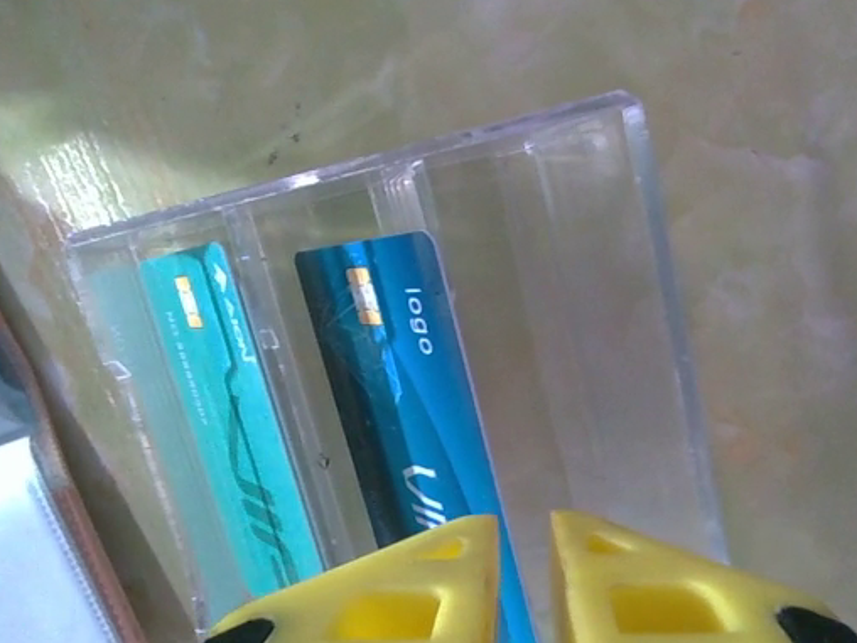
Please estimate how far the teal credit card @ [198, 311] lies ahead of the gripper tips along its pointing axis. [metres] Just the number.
0.047
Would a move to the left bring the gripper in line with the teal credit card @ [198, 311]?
yep
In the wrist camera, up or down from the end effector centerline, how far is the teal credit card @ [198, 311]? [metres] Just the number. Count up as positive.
+0.013
